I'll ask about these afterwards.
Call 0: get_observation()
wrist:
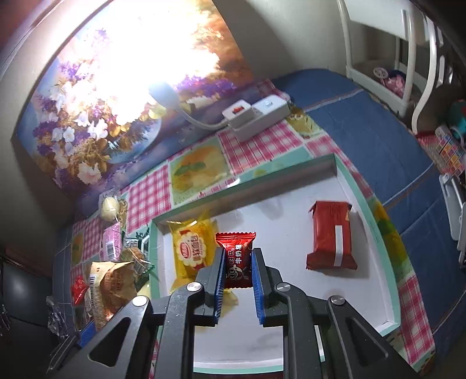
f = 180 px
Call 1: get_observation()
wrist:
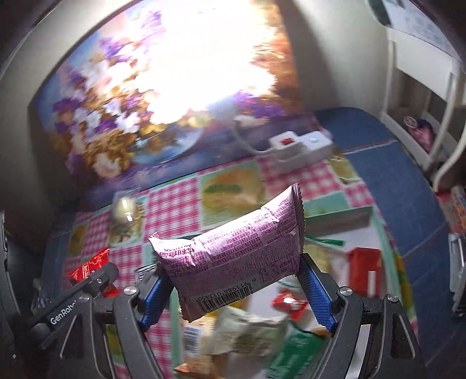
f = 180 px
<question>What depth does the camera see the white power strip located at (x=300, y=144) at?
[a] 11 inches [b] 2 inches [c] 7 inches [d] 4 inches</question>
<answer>[a] 11 inches</answer>
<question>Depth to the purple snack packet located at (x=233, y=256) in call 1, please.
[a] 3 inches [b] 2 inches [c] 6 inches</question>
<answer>[a] 3 inches</answer>
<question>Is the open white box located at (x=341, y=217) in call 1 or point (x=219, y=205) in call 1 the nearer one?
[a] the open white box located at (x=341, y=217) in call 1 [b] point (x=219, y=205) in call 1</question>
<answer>[a] the open white box located at (x=341, y=217) in call 1</answer>
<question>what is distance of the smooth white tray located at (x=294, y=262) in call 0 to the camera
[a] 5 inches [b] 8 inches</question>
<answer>[b] 8 inches</answer>
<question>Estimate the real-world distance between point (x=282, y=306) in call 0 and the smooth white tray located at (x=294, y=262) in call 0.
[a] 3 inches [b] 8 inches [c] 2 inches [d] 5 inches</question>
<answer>[d] 5 inches</answer>
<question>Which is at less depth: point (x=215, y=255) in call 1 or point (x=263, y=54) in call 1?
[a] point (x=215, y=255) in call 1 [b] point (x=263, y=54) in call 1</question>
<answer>[a] point (x=215, y=255) in call 1</answer>
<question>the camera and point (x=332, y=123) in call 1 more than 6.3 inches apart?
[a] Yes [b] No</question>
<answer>[a] Yes</answer>
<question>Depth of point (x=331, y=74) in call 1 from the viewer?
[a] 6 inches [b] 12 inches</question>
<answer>[b] 12 inches</answer>
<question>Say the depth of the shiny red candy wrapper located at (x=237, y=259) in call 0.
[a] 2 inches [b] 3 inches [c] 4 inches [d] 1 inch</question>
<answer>[c] 4 inches</answer>
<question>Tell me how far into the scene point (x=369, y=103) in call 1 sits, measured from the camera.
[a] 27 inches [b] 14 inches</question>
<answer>[b] 14 inches</answer>
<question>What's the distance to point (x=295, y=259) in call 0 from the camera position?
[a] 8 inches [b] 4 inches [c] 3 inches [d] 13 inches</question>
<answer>[a] 8 inches</answer>
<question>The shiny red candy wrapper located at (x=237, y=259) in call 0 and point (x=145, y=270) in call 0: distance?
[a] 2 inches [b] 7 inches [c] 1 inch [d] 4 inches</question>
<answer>[b] 7 inches</answer>
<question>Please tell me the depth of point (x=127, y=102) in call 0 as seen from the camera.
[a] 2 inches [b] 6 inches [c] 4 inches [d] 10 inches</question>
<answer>[d] 10 inches</answer>
